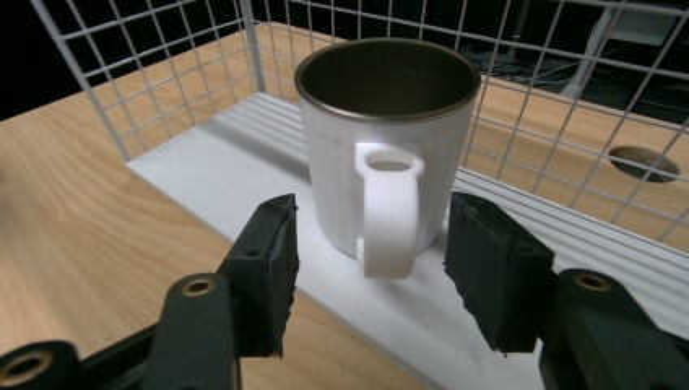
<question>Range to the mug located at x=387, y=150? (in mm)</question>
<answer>About 150 mm.</answer>
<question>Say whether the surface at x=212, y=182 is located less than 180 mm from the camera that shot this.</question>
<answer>No.</answer>
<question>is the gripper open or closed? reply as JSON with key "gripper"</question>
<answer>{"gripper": "open"}</answer>
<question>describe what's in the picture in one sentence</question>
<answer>A white mug with a dark metallic interior stands on a white panel with a wire grid behind it, on a wood-grain table, with two black gripper fingers in the foreground.</answer>
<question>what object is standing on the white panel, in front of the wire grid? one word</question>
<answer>mug</answer>
